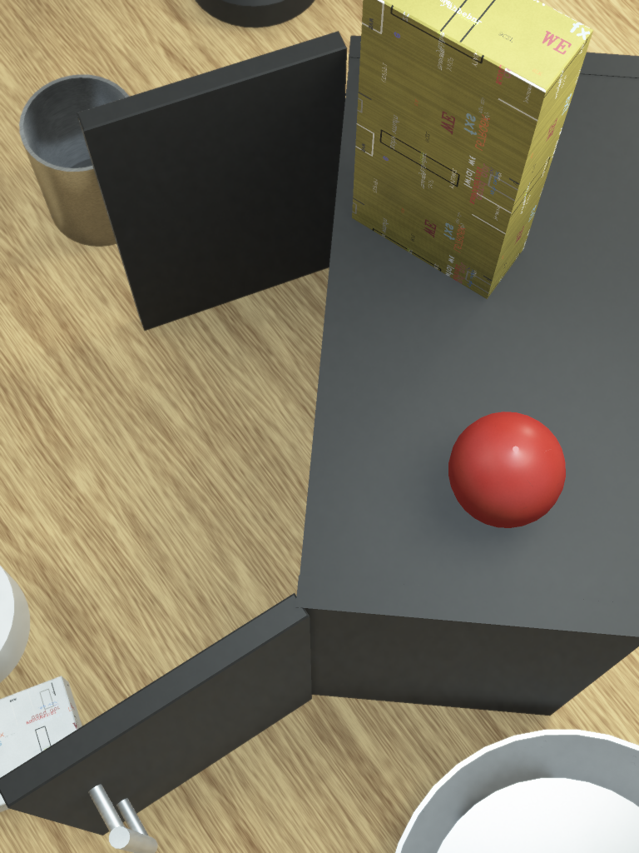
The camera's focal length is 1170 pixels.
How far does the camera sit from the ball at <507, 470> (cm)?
Approximately 54.3cm
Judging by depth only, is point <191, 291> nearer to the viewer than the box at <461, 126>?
No
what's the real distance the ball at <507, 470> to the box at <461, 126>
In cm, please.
Approximately 15.8cm
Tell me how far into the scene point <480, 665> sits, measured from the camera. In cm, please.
Approximately 66.7cm
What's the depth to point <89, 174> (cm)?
Approximately 85.9cm
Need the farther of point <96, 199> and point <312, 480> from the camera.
Point <96, 199>
